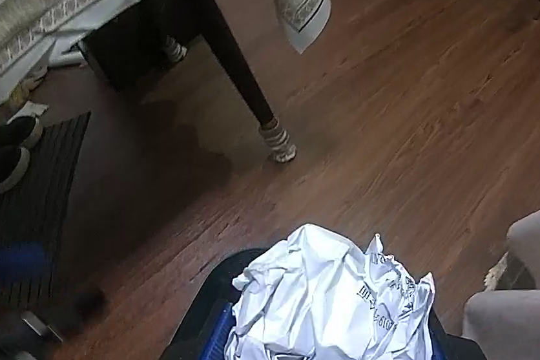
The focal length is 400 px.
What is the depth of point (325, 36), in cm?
101.4
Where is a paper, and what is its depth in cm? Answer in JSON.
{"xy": [330, 318], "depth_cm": 9.3}
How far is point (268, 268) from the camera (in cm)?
10.6
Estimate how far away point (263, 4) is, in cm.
117.0
